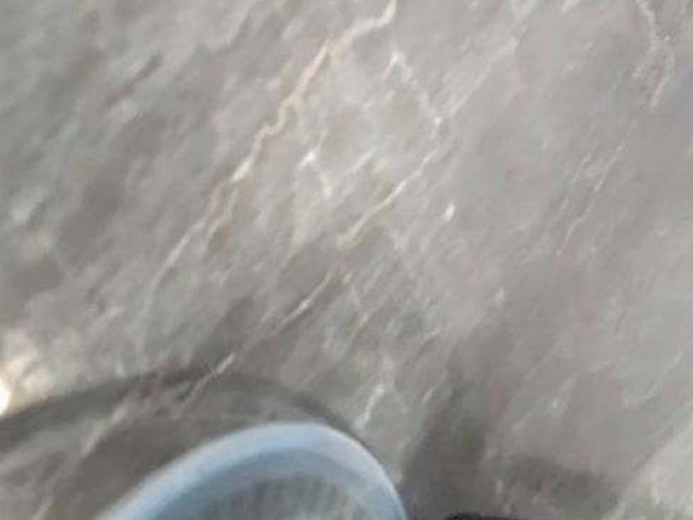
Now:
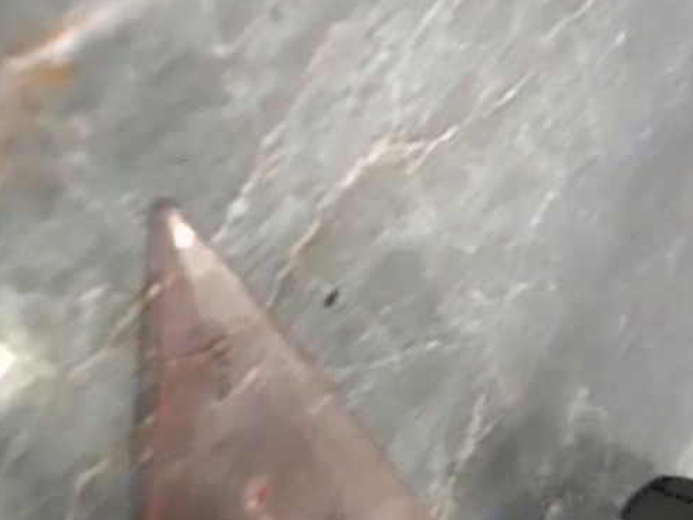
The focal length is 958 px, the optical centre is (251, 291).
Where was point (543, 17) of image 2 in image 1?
[337, 217]
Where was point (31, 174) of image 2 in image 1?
out of view
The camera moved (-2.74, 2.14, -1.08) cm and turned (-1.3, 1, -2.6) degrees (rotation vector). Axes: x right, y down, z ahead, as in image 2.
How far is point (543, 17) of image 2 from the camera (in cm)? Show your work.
In image 1: (337, 217)
Lens distortion: small, but non-square pixels can throw off triangulation
Depth ~ 11.6 cm
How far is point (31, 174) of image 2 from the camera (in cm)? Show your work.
In image 1: out of view, so can't triangulate
Depth ~ 7.3 cm
